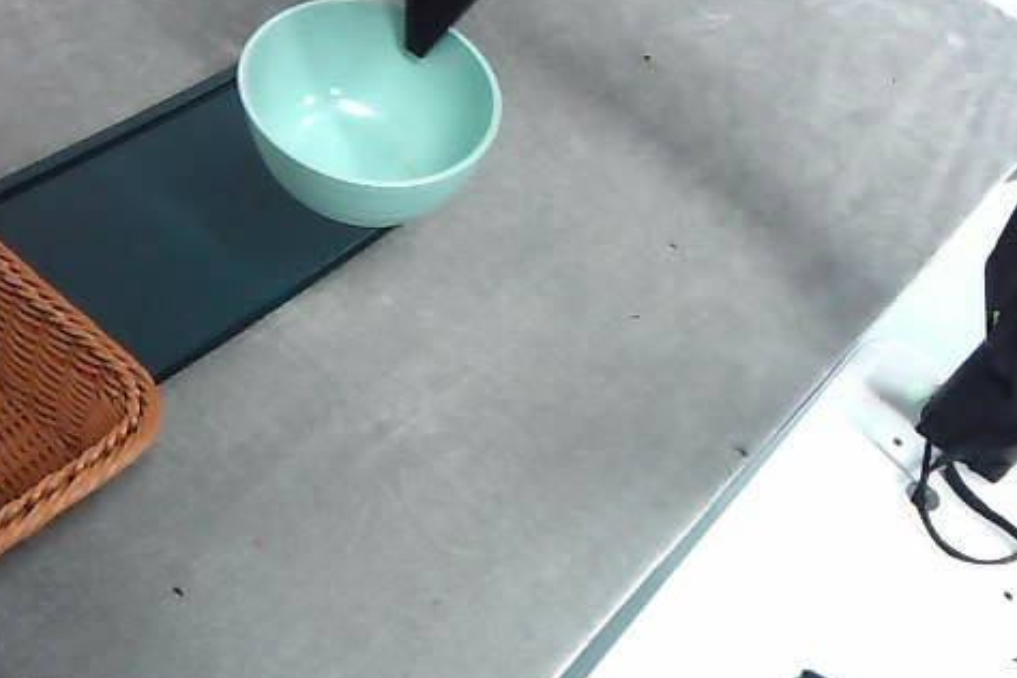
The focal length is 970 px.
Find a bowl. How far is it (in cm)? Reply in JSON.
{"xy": [370, 129], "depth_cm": 53.6}
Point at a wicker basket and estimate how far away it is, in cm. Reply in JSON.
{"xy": [52, 408], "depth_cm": 46.4}
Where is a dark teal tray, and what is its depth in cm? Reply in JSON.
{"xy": [155, 222], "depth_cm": 56.3}
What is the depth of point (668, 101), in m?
0.72
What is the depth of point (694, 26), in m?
0.78
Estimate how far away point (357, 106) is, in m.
0.53
